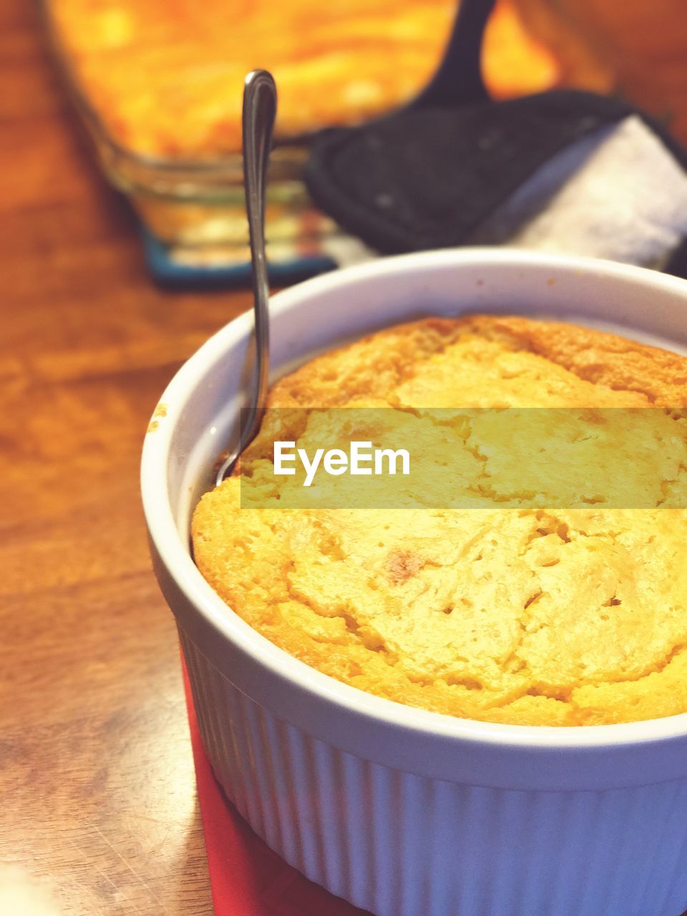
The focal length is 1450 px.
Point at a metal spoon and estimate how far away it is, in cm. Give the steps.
Pixel: (255, 212)
Edges: (219, 484), (259, 69)
Size in pixels = sqrt((259 - 219)^2 + (484 - 69)^2) = 417 px
Physical size: about 13.5 cm
Depth = focal length * physical size / size in pixels = 1450 * 13.5 / 417 = 46.9 cm
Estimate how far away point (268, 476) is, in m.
0.47
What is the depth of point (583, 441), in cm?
47.4
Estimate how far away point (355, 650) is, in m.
0.42
